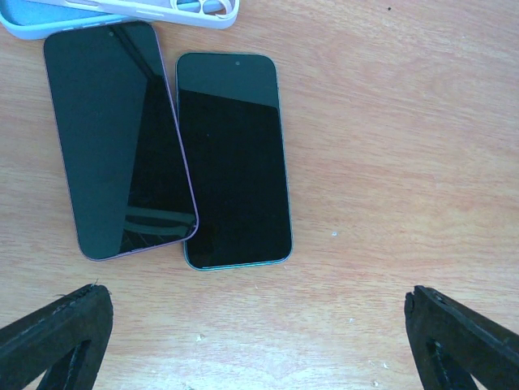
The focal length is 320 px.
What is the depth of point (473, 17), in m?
0.297
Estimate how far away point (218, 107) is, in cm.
21.5
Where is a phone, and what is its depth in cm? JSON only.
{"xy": [132, 199], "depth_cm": 19.0}
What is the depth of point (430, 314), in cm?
8.1
